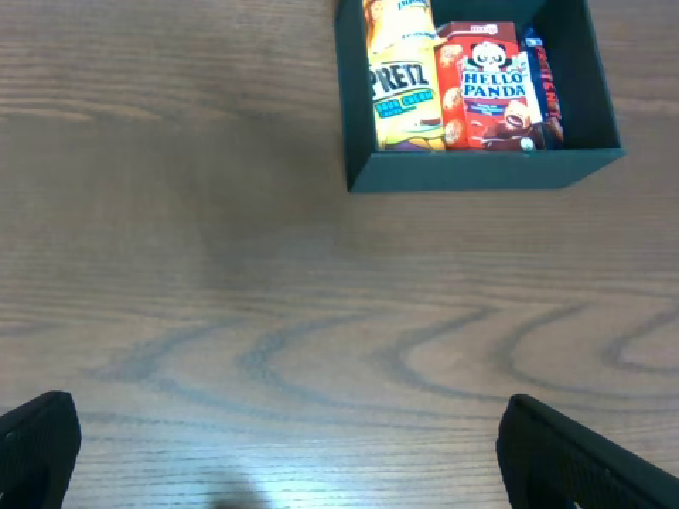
what's the side-to-side gap from the fingers to the yellow packet
(in centimeters) Round it.
Roughly 10cm to the right for the yellow packet.

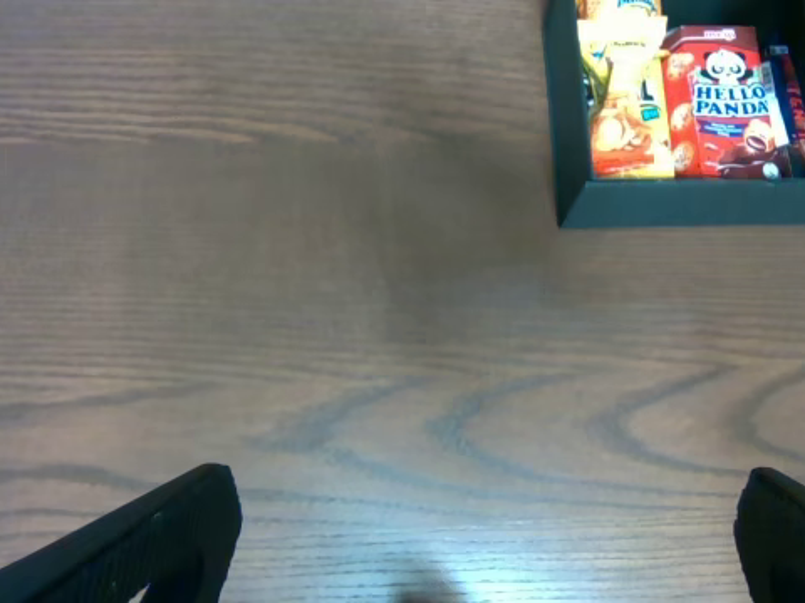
what's the side-to-side gap from the fingers to the yellow packet at column 631, row 119
(in centimeters) Round it.
Roughly 10cm to the right for the yellow packet at column 631, row 119.

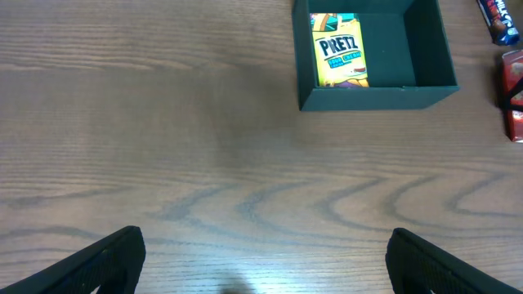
what's the side-to-side gap from the fingers to the yellow packet
(in centimeters) Round it.
Roughly 11cm to the right for the yellow packet.

